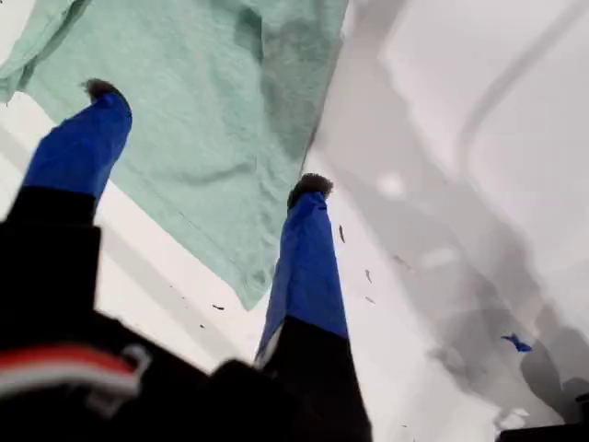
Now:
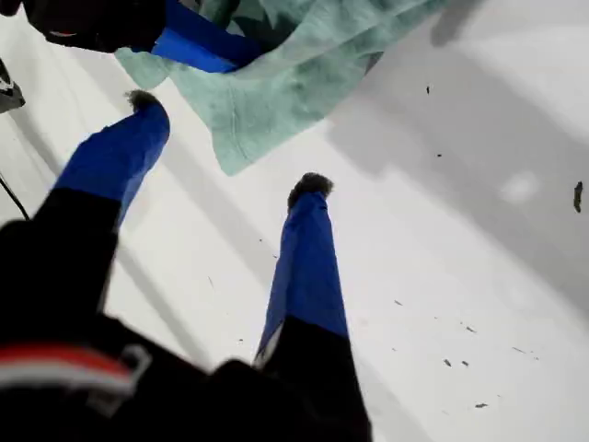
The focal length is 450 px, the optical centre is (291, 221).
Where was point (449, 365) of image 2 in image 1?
hidden
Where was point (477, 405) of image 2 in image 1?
hidden
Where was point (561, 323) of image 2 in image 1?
[350, 277]
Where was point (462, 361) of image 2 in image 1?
hidden
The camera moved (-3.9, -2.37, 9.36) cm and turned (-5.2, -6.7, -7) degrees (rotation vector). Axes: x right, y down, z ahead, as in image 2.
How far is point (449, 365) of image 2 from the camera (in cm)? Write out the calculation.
Same point in image 1: hidden, so can't triangulate
Depth by eye ≈ 21.6 cm
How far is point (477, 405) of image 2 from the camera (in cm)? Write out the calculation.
Same point in image 1: hidden, so can't triangulate
Depth by eye ≈ 21.8 cm
